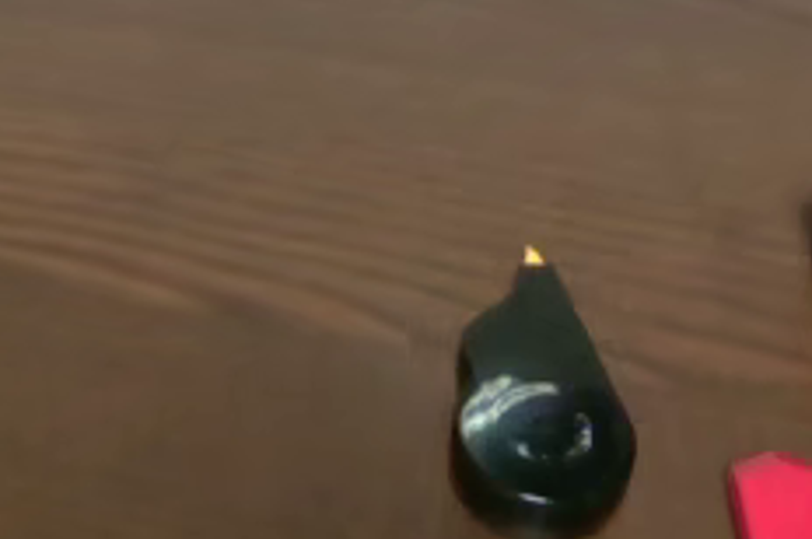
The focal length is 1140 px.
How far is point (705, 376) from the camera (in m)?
0.324
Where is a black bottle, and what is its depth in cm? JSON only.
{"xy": [540, 421], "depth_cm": 27.9}
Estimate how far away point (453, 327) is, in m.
0.334
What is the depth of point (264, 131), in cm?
40.8
